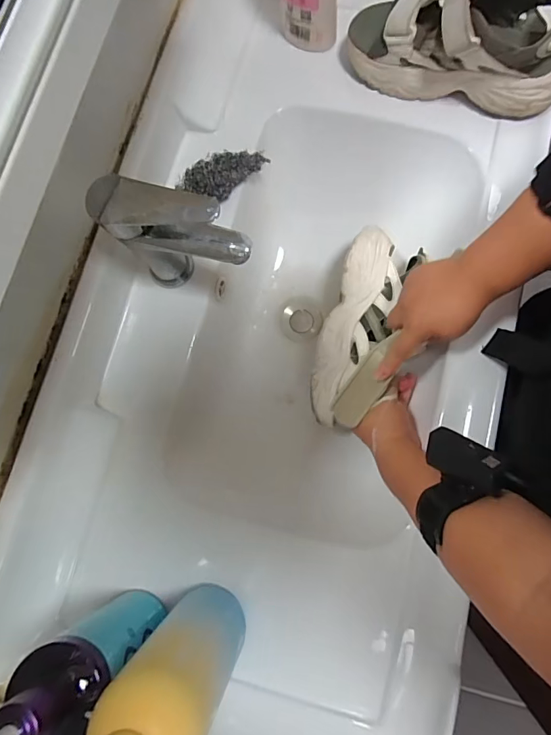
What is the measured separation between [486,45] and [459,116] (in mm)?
102

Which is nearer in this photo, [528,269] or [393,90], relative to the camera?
[528,269]

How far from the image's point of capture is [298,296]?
2.054 ft

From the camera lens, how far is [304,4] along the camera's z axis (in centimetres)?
47.8

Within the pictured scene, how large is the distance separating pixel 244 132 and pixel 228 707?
633mm

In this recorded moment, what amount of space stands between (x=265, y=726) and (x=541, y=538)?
0.320 metres

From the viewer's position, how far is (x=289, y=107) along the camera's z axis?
20.96 inches

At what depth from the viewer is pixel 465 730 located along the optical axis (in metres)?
0.571

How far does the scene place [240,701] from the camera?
1.472 ft

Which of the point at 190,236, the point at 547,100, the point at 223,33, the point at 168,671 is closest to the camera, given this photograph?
the point at 168,671

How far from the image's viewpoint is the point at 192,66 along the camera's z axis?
493 millimetres

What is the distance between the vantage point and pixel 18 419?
46.2 centimetres

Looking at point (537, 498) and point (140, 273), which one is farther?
point (140, 273)

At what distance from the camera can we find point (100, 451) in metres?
0.493

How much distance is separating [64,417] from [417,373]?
1.313 feet

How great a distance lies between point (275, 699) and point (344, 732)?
0.232 feet

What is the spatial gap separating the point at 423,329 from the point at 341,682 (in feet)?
1.193

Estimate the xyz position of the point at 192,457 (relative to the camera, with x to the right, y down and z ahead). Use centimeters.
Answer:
(-9.0, 9.9, 51.8)

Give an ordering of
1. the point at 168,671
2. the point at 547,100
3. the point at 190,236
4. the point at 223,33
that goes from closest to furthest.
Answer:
the point at 168,671 → the point at 190,236 → the point at 547,100 → the point at 223,33

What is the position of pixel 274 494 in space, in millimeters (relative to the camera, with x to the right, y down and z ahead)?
(3, 140, 507)

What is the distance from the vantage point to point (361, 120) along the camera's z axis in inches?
20.89

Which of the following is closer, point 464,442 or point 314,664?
point 464,442

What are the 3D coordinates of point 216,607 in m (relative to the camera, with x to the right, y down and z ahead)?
(-0.051, 0.220, 0.430)
